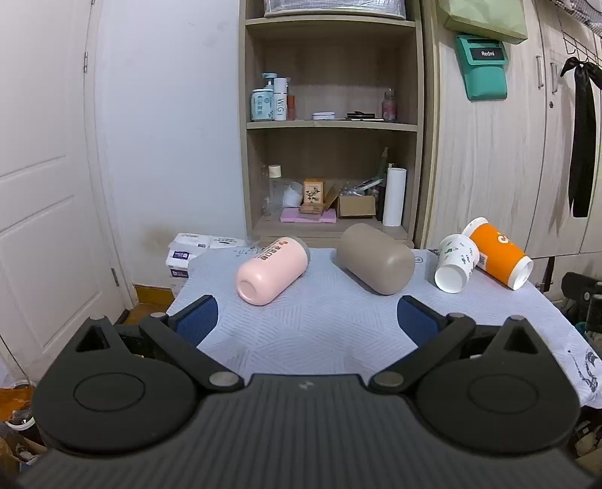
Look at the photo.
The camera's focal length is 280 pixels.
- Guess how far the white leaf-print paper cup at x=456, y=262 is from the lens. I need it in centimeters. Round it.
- It's roughly 36 cm from the lens.
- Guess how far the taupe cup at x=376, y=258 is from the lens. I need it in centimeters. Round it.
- It's roughly 36 cm from the lens.
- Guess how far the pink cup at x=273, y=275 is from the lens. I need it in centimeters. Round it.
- It's roughly 35 cm from the lens.
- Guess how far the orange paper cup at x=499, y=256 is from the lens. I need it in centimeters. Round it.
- It's roughly 38 cm from the lens.
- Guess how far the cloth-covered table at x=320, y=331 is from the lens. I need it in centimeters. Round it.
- It's roughly 31 cm from the lens.
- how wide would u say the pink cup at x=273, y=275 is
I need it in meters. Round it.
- That'd be about 0.06 m.
